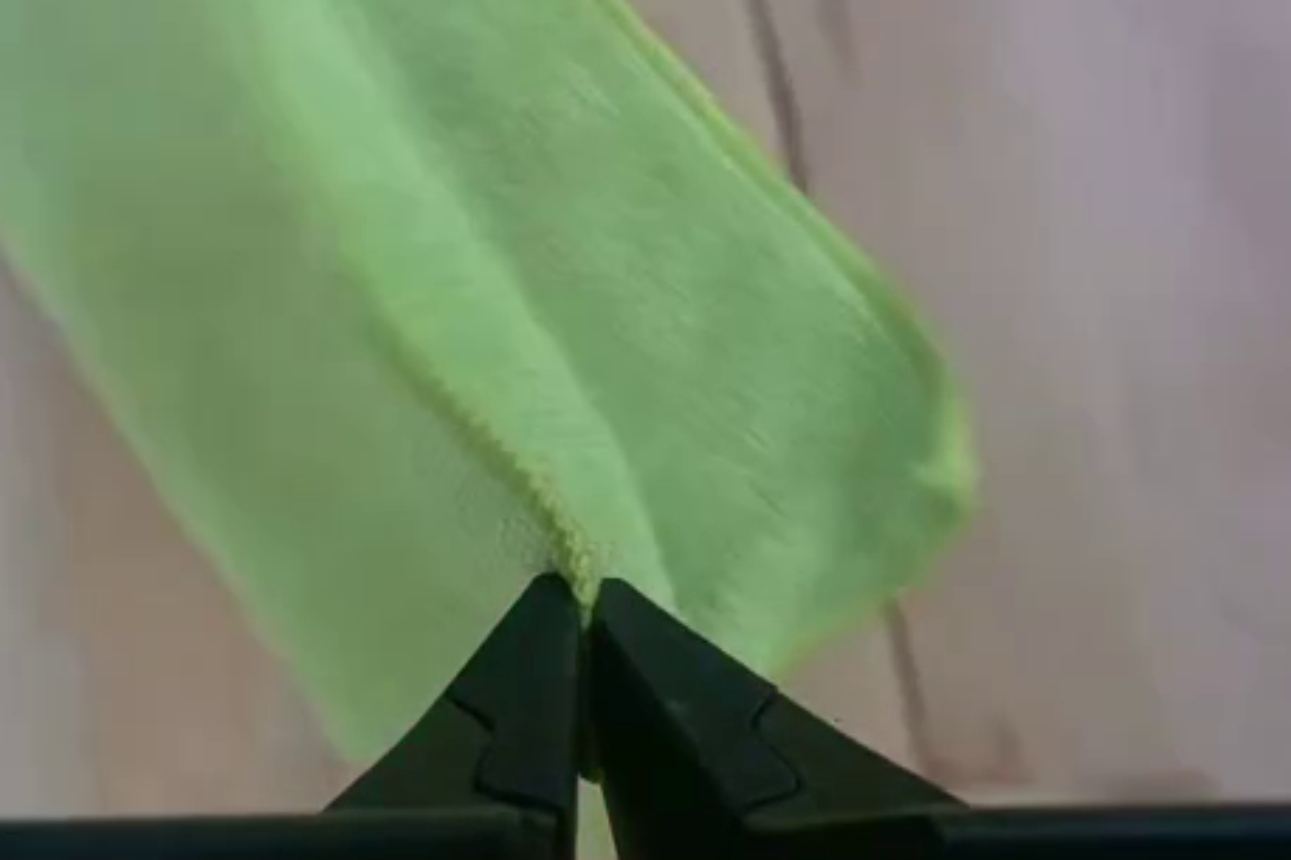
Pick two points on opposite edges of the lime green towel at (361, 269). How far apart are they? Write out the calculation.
True size ≈ 14.7 cm
Edges: (123, 428), (672, 62)
Size in pixels = √((672 - 123)² + (428 - 62)²) = 660 px
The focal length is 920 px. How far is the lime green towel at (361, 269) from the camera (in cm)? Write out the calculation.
Depth = focal length · true size / size in pixels = 920 · 14.7 / 660 = 20.5 cm
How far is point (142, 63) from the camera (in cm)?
22.0
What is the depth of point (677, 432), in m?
0.175
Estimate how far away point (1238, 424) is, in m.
0.147
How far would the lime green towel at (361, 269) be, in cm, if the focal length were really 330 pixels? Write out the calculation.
Depth = focal length · true size / size in pixels = 330 · 14.7 / 660 = 7.3 cm
